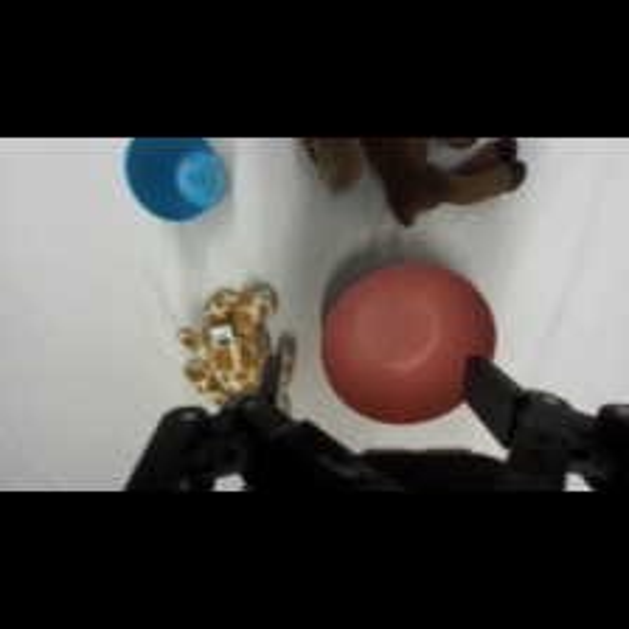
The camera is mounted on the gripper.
Which one's nearer, the surface at (102, 442) or the surface at (21, 214)?
surface at (21, 214)
Which one's nearer, the surface at (49, 268) or the surface at (200, 422)?
surface at (200, 422)
Camera-to-surface at (433, 363) range? I need it in cm. Number only.
39.6
What is the depth value of the surface at (299, 270)? I need it in cm. Number only.
38.1
